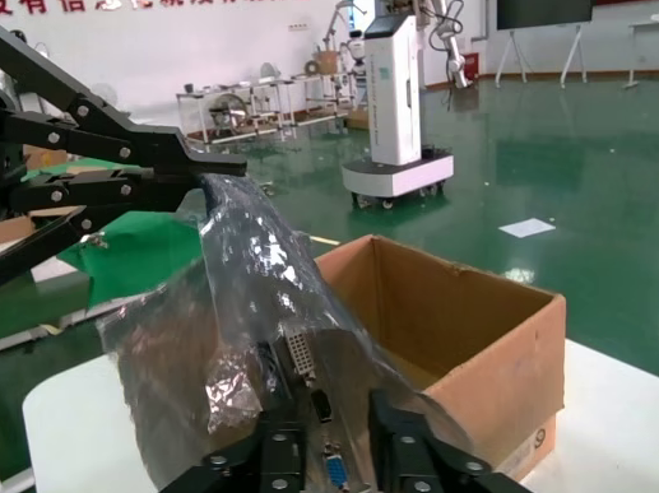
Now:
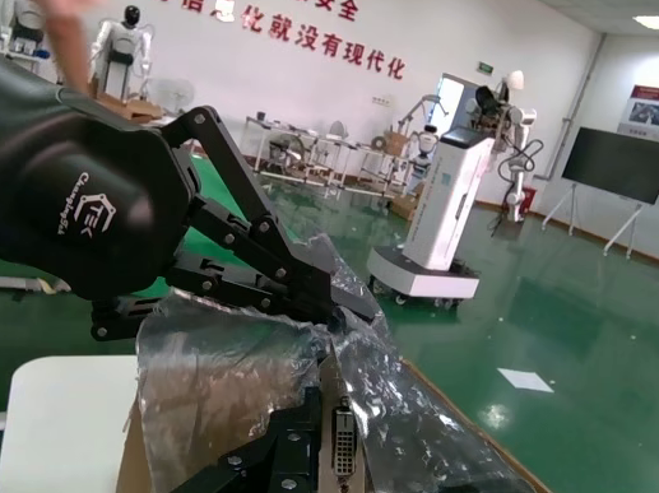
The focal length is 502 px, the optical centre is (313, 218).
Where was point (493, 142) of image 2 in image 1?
[415, 18]
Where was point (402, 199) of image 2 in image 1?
[355, 112]
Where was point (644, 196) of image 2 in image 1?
[580, 16]
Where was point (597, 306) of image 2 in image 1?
[571, 136]
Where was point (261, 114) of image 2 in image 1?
[189, 85]
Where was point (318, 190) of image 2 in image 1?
[273, 137]
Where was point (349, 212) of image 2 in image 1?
[311, 144]
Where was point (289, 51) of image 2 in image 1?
[190, 13]
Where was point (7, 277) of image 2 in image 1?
[10, 335]
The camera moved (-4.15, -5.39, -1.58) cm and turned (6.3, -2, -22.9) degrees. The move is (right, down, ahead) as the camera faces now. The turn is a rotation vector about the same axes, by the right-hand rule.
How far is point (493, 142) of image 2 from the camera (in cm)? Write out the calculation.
Same point in image 1: (415, 18)
Lens distortion: small
Without the rotation = (415, 18) rotated by (-6.3, 2, 22.9) degrees = (487, 133)
Parallax in y = 133 − 142 = -9 px, too small to triangulate
Estimated depth ≈ 318.0 cm
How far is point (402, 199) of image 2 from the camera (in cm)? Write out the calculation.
Same point in image 1: (355, 112)
Lens distortion: small
Without the rotation = (355, 112) rotated by (-6.3, 2, 22.9) degrees = (398, 195)
Parallax in x = 398 − 402 = -4 px, too small to triangulate
Estimated depth ≈ 617.0 cm
